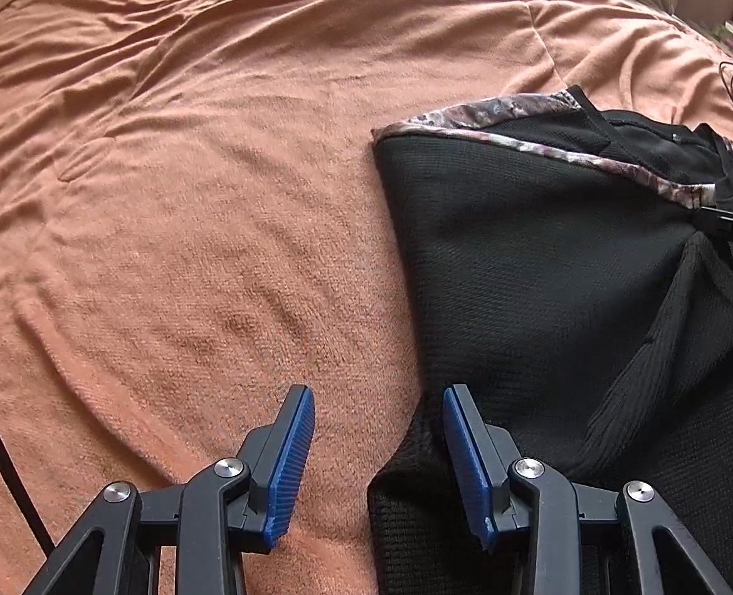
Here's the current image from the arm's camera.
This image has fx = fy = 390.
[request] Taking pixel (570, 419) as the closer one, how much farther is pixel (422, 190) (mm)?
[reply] 55 mm
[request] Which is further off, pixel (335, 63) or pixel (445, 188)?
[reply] pixel (335, 63)
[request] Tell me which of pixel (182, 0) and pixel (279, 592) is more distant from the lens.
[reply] pixel (182, 0)
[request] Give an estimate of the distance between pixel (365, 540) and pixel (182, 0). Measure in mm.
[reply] 532 mm
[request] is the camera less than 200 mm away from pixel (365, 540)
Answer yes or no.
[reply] yes
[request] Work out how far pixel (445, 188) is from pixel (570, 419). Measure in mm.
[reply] 117 mm
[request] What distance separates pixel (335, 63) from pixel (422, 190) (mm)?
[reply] 170 mm
